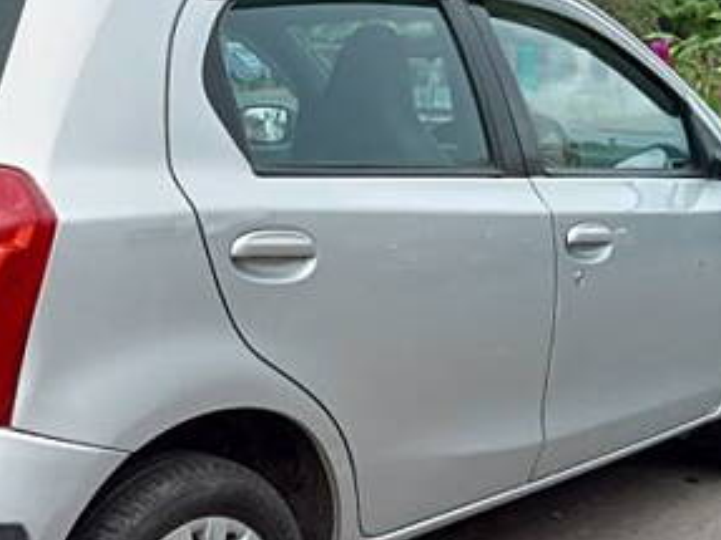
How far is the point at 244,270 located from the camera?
99.2 inches

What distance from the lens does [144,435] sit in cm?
233

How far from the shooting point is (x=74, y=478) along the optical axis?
2.22 meters

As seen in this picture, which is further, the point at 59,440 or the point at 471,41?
the point at 471,41

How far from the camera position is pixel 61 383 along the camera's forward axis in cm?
221

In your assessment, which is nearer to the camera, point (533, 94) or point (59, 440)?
point (59, 440)

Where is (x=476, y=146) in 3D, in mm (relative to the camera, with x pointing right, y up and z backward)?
(289, 310, -3240)

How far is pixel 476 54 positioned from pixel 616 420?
3.89 ft

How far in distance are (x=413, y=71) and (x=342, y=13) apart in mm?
257

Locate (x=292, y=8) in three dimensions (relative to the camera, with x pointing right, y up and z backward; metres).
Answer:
(-0.16, 0.59, -2.87)

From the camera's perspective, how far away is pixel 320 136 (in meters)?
2.84

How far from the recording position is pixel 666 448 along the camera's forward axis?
4.94 m

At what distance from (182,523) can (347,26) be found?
4.19ft

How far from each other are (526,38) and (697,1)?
122 ft

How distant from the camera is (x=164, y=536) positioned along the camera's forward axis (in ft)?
7.88

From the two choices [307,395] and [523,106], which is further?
[523,106]

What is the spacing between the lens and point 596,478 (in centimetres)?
462

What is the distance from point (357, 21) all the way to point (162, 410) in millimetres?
1176

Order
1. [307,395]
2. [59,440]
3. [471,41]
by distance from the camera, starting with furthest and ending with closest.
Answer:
1. [471,41]
2. [307,395]
3. [59,440]

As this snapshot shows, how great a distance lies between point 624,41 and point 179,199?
1.98 meters

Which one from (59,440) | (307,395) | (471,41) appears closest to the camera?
(59,440)

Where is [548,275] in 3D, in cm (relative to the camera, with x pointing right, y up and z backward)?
(49, -2, -332)

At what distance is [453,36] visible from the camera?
328cm
